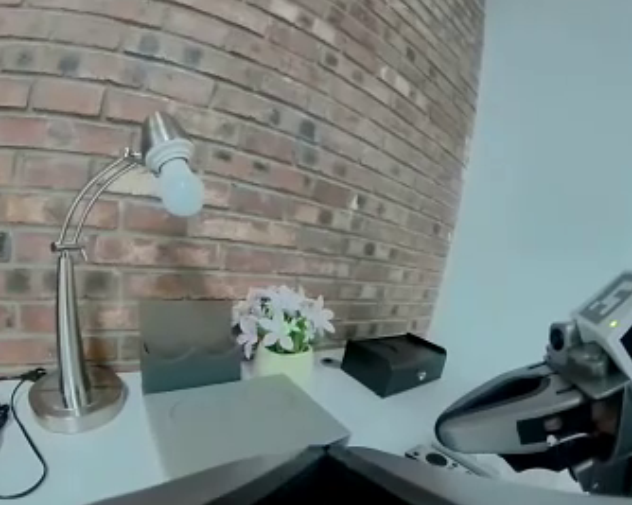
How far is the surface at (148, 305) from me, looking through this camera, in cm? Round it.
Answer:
41
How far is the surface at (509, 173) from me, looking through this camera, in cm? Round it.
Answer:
91
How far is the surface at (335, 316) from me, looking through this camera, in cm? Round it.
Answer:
76
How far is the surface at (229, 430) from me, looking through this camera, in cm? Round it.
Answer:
31
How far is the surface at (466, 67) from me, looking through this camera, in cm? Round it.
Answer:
95
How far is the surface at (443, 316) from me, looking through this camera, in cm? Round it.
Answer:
103
